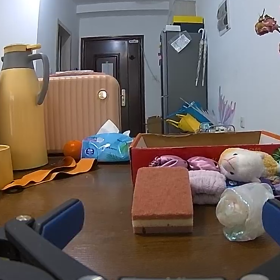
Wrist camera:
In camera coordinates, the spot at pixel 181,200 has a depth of 0.31 metres.
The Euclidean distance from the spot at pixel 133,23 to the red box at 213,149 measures 4.83 metres.
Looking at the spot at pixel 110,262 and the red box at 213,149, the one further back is the red box at 213,149.
